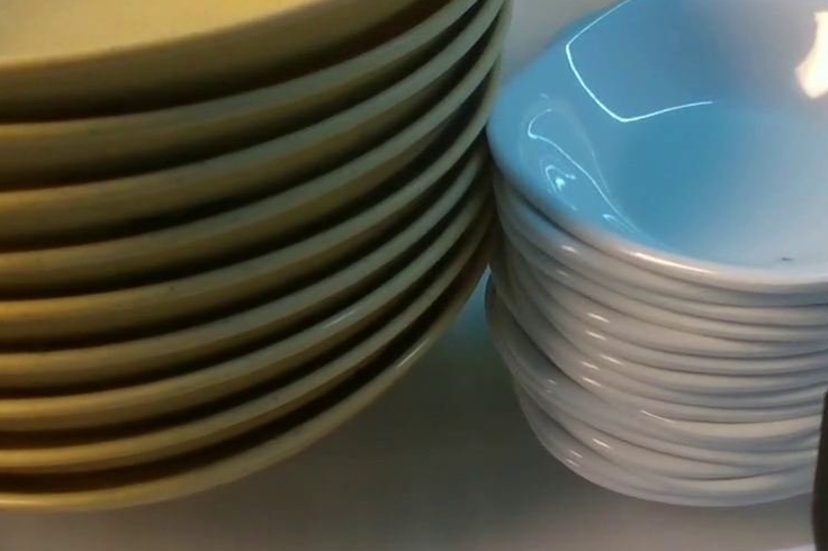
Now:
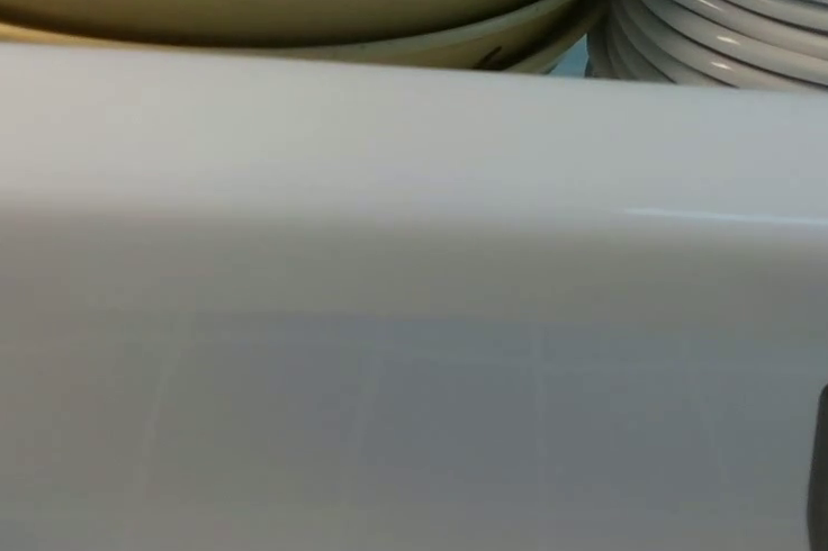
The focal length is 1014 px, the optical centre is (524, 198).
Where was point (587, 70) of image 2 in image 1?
[495, 294]
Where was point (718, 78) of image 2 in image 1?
[602, 344]
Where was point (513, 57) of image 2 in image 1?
[420, 332]
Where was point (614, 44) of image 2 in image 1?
[512, 290]
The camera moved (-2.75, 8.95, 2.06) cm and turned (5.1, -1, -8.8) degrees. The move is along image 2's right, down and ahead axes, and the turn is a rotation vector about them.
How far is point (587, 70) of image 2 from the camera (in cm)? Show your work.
In image 1: (495, 294)
Lens distortion: small
With the camera's turn undone = (495, 294) rotated by (-5.1, 1, 8.8) degrees = (491, 381)
Shift in y = 381 - 70 = 311 px
Pixels from centre = 381 - 198 = 183 px
Depth = (focal length * move down - pixels from centre * move ahead) / shift = (1014 * 8.95 - 183 * 2.06) / 311 = (9075.3 - 376.98) / 311 = 8698.32 / 311 = 28.0 cm
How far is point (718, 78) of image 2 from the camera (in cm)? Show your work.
In image 1: (602, 344)
Lens distortion: small
With the camera's turn undone = (602, 344) rotated by (-5.1, 1, 8.8) degrees = (591, 449)
Shift in y = 449 - 78 = 371 px
Pixels from centre = 449 - 198 = 251 px
Depth = (focal length * move down - pixels from centre * move ahead) / shift = (1014 * 8.95 - 251 * 2.06) / 371 = (9075.3 - 517.06) / 371 = 8558.24 / 371 = 23.1 cm
